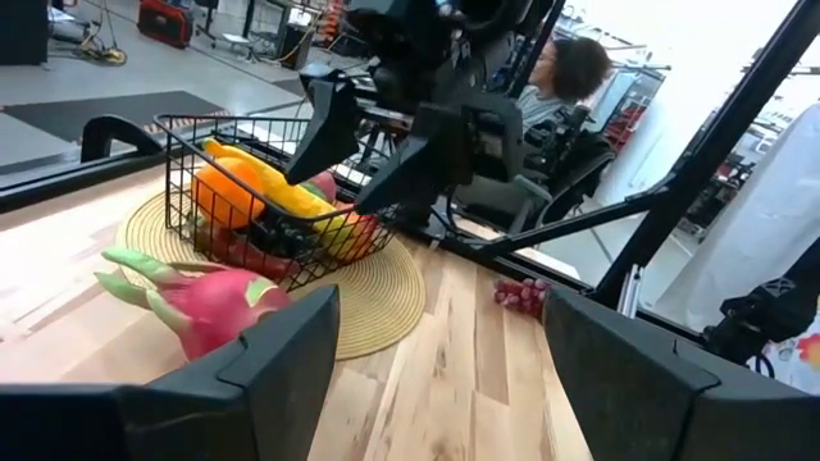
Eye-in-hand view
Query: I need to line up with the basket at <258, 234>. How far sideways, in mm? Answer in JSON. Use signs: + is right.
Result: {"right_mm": -184}
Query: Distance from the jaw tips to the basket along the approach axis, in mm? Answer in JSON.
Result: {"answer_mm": 337}
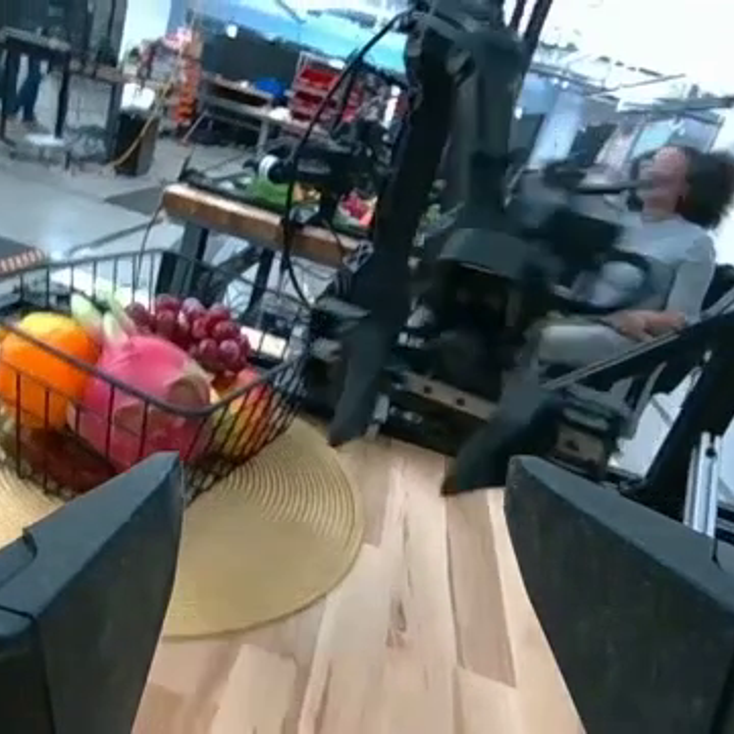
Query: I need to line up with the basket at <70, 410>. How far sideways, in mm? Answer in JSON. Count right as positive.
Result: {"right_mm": -161}
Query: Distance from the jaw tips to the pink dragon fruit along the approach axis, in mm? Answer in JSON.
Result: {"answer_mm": 278}
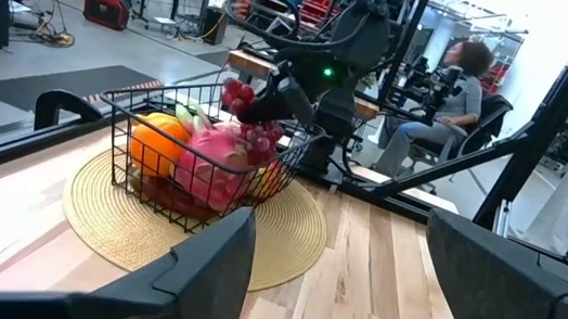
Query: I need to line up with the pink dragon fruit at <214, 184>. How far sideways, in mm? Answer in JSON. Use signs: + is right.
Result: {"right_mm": -129}
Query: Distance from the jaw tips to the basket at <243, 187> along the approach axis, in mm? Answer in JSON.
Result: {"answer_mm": 298}
